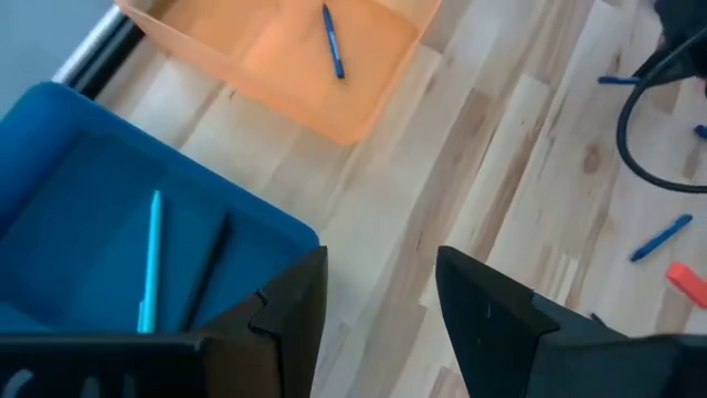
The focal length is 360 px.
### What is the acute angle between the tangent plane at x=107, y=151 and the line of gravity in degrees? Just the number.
89

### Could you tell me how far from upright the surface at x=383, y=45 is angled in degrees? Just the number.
89

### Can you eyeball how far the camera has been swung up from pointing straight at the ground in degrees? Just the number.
14

